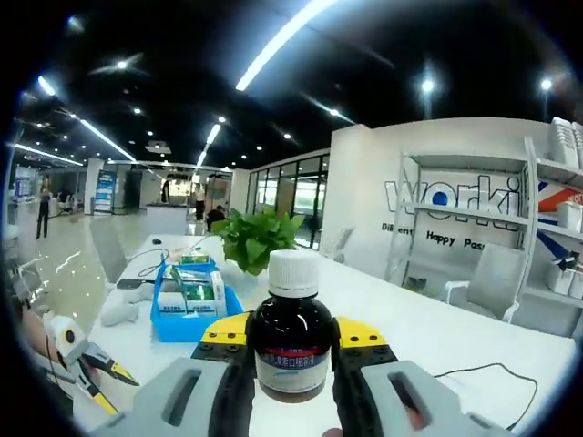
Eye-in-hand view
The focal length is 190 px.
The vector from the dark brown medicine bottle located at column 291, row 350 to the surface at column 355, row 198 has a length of 3.07 m.
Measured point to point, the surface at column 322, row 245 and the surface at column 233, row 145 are 3.93 m apart.
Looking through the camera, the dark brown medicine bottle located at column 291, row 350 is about 0.08 m away.
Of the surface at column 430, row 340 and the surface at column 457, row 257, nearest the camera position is the surface at column 430, row 340.
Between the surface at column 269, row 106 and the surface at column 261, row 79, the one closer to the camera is the surface at column 261, row 79.
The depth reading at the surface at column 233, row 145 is 5.11 m.
